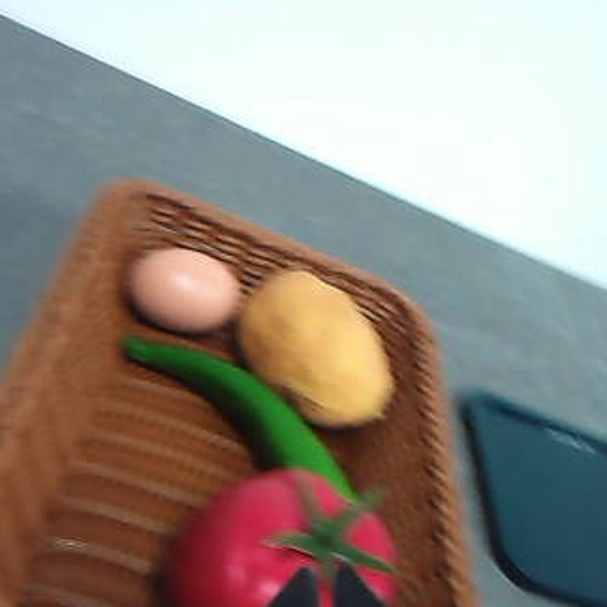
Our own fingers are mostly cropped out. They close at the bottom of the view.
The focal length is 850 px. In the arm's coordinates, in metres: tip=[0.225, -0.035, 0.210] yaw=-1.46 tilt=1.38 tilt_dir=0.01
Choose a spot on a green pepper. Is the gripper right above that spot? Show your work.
Green pepper: pixel (247, 403)
Going straight down, the gripper lands: below the picture
Offset right in the picture ≈ 0.023 m
Offset up in the picture ≈ 0.249 m
Picture right, in the arm's axes = (cos(yaw), sin(yaw)) = (cos(-1.46), sin(-1.46)) = (0.111, -0.994)
Picture up, in the arm's axes = (-sin(yaw), cos(yaw)) = (0.994, 0.111)
Move = offset right × picture right + offset up × picture up = 0.023 × (0.111, -0.994) + 0.249 × (0.994, 0.111) = (0.250, 0.005) m
New position = tip + move = (0.225, -0.035) + (0.250, 0.005) = (0.475, -0.030) m
Distance to move = √(0.250² + 0.005²) = 0.250 m
Lined up (within 0.02 m)? 0.250 ≥ 0.02, so no
